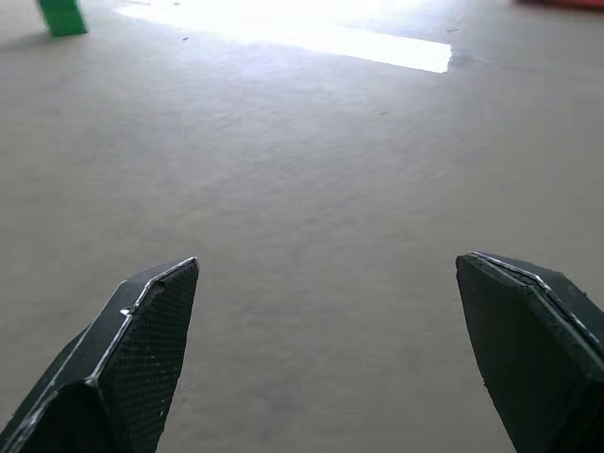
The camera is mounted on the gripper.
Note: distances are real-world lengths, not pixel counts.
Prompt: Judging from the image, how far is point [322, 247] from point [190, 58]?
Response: 241 millimetres

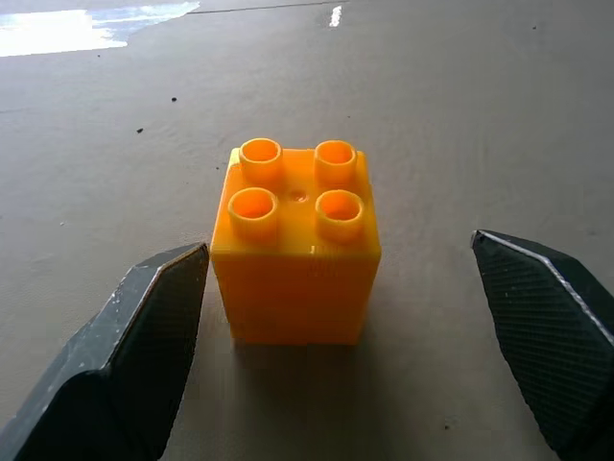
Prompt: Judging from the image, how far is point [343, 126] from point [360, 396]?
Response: 114 millimetres

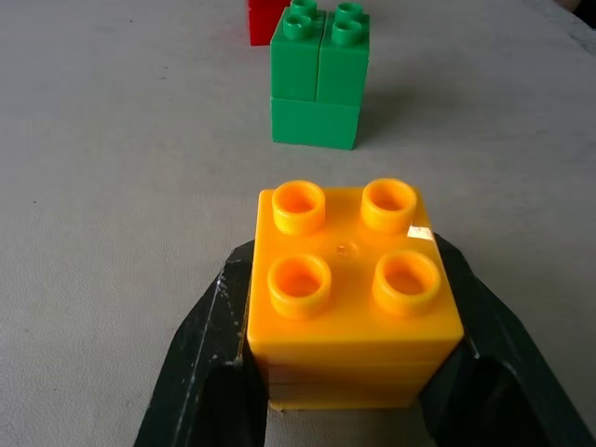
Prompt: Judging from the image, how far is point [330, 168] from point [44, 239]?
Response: 95 millimetres

